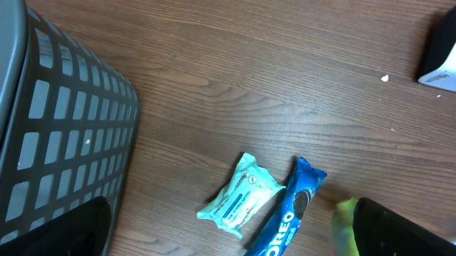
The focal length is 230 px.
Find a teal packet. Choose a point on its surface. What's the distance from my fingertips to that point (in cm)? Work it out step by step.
Where the fingertips would meet: at (227, 210), depth ≈ 9.5 cm
Teal packet: at (252, 188), depth ≈ 35.7 cm
Ahead = object depth − fingertip depth = 35.7 − 9.5 = 26.2 cm
Right of the fingertips ≈ 3.7 cm
Down from the fingertips ≈ 5.8 cm
Total distance = √(ahead² + right² + down²) = √(26.2² + 3.7² + 5.8²) = 27.1 cm
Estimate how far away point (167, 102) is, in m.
0.39
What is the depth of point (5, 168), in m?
0.14
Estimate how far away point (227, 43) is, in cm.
39.0
